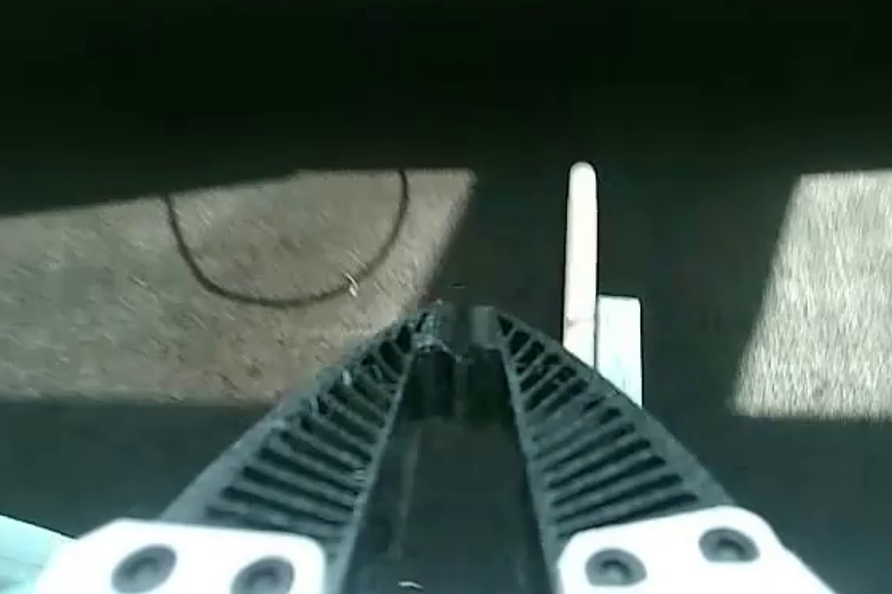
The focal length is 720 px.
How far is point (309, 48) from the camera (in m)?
0.37
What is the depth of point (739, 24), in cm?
37.8
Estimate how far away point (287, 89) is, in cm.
36.1
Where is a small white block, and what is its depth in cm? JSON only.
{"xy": [618, 336], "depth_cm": 29.1}
